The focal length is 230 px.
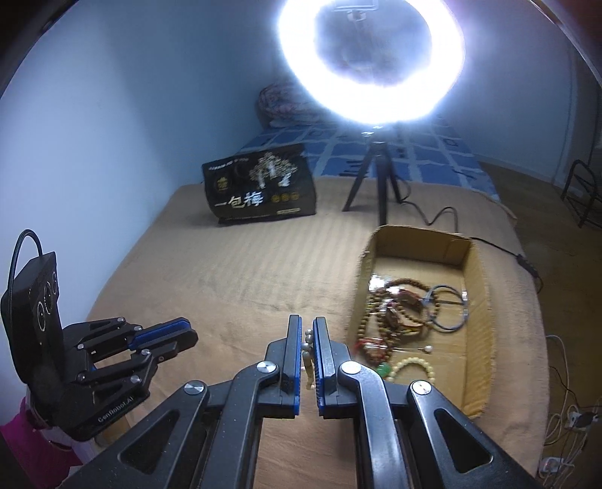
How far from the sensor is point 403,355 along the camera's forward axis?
25.8cm

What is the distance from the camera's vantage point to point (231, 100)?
83.1cm

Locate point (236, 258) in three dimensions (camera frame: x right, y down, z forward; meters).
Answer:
(-0.130, -0.006, 0.441)

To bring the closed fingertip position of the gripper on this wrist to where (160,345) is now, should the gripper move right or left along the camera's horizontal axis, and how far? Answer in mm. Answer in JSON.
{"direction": "left", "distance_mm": 113}

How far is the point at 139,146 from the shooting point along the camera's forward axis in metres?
0.51

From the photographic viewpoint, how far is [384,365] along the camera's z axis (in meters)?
0.25

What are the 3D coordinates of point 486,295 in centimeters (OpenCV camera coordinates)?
(23.7, 4.4, 22.6)

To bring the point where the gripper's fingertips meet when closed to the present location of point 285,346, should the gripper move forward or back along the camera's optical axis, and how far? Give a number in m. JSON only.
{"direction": "back", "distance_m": 0.033}

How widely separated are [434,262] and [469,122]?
1.51 m

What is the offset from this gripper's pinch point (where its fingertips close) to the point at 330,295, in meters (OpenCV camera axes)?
(0.042, 0.016, 0.218)

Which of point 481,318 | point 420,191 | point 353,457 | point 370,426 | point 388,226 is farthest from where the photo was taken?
point 420,191

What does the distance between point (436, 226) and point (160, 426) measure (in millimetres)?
489

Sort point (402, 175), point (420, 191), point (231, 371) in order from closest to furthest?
1. point (231, 371)
2. point (420, 191)
3. point (402, 175)

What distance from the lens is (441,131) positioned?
0.82 meters

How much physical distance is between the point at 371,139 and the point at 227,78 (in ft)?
2.85

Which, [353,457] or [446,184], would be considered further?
[446,184]

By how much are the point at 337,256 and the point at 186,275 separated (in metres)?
0.30

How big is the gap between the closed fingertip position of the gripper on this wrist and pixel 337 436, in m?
0.19

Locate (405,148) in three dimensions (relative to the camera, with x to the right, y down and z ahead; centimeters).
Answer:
(36.6, -40.4, 70.0)

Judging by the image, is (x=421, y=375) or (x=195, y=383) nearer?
(x=195, y=383)

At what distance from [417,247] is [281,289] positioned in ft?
0.75

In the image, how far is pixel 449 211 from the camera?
42.6cm

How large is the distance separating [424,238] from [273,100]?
103.8cm

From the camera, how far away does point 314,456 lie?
0.649 ft

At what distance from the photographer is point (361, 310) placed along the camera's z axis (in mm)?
291

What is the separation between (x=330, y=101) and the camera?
0.30m

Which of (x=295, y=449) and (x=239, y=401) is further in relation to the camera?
(x=295, y=449)
